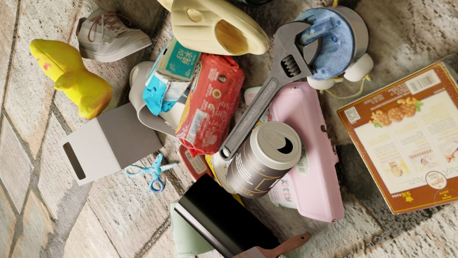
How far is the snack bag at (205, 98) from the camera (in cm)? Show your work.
Edge pixels: (228, 56), (194, 156)
Actual size parallel to the image plane ≈ 16.9 cm
Apparent size = √((228 − 194)² + (156 − 56)²) = 106 px
Focal length ≈ 460 px
Depth = focal length × actual size / apparent size = 460 × 16.9 / 106 = 73.3 cm
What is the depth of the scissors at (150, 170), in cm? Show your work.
Edge pixels: (126, 167), (164, 189)
Actual size parallel to the image plane ≈ 9.3 cm
Apparent size = √((164 − 126)² + (189 − 167)²) = 44 px
Depth = focal length × actual size / apparent size = 460 × 9.3 / 44 = 97.2 cm
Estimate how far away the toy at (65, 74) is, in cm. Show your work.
Edge pixels: (34, 39), (101, 113)
Actual size parallel to the image plane ≈ 20.5 cm
Apparent size = √((101 − 34)² + (113 − 39)²) = 100 px
Depth = focal length × actual size / apparent size = 460 × 20.5 / 100 = 94.3 cm
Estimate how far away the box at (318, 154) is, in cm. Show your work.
Edge pixels: (294, 82), (310, 218)
Actual size parallel to the image plane ≈ 20.4 cm
Apparent size = √((310 − 294)² + (218 − 82)²) = 137 px
Depth = focal length × actual size / apparent size = 460 × 20.4 / 137 = 68.5 cm
